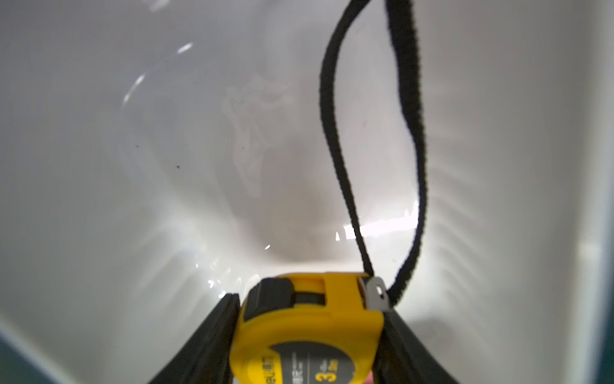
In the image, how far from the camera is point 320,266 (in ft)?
0.428

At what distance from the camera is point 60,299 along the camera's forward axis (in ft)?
0.246

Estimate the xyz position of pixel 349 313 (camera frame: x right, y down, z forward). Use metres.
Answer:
(0.015, 0.038, 0.069)

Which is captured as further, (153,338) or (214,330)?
(153,338)

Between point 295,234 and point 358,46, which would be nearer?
point 358,46

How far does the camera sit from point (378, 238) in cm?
12.1

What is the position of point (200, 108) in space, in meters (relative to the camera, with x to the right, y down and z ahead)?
(-0.047, -0.033, 0.097)

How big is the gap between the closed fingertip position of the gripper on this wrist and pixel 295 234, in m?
0.037

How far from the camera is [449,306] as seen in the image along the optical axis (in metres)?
0.135

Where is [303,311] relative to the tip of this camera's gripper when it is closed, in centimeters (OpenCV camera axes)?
(0.0, -1.3, -2.6)

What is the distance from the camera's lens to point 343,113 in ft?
0.317

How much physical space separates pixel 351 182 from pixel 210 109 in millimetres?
74

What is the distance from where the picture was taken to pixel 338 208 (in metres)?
0.115

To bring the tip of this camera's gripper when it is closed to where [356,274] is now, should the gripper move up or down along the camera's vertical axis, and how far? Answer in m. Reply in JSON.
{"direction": "up", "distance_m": 0.019}

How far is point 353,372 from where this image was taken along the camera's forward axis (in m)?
0.076

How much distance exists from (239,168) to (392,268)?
0.103 metres

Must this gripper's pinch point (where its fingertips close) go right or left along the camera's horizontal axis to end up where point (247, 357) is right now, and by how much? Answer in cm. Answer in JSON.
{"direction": "left", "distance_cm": 1.8}

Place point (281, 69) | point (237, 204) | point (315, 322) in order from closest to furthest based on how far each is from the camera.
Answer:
point (315, 322) < point (281, 69) < point (237, 204)

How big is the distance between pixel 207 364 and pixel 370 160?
0.318ft

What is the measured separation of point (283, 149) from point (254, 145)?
0.56 inches

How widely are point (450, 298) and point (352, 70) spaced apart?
0.138m

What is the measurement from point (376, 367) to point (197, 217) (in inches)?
4.16

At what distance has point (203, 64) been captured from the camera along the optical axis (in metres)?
0.091

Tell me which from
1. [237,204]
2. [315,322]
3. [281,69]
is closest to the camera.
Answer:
[315,322]

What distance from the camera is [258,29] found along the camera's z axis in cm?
8.6

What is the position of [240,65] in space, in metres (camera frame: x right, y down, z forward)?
(-0.027, -0.048, 0.091)
